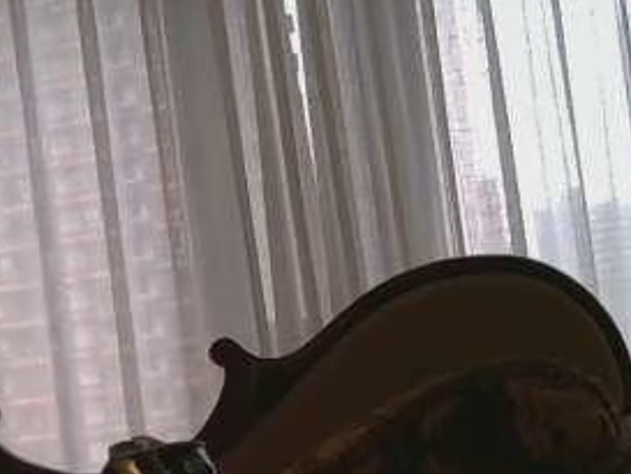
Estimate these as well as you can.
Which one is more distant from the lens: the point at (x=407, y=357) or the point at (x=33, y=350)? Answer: The point at (x=33, y=350).
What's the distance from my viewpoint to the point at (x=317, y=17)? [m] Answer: 2.61 meters.
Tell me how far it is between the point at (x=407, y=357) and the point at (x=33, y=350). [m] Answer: 1.15 meters.
